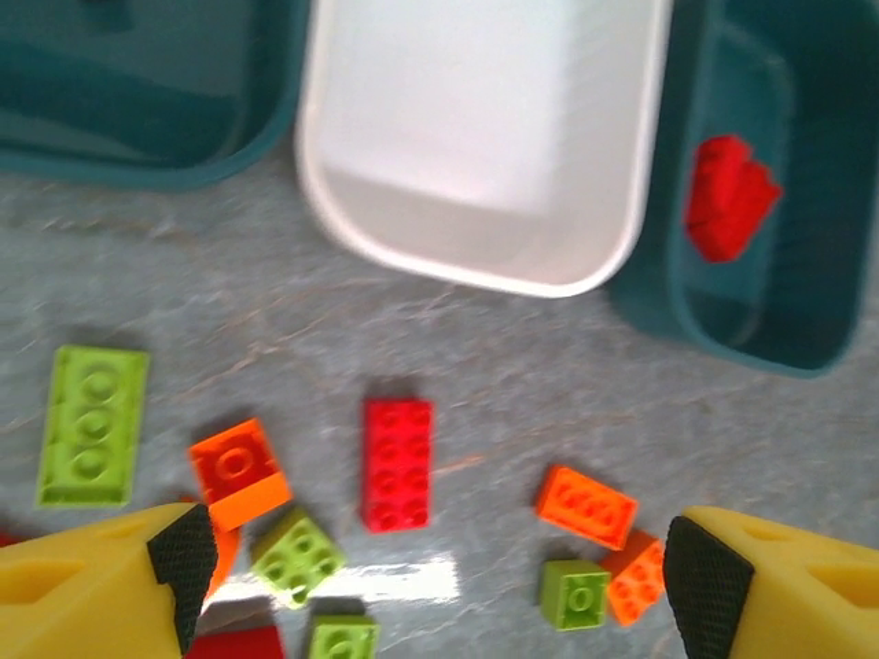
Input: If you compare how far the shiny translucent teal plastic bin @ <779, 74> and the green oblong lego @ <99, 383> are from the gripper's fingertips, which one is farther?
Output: The shiny translucent teal plastic bin.
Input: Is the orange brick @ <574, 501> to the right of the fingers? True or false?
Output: True.
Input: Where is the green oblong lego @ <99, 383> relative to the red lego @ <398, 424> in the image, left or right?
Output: Left.
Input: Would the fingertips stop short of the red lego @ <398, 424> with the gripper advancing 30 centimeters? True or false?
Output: False.
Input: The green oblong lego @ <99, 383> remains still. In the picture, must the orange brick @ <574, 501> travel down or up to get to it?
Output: Up.
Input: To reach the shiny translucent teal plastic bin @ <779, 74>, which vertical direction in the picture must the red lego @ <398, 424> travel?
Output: Up.
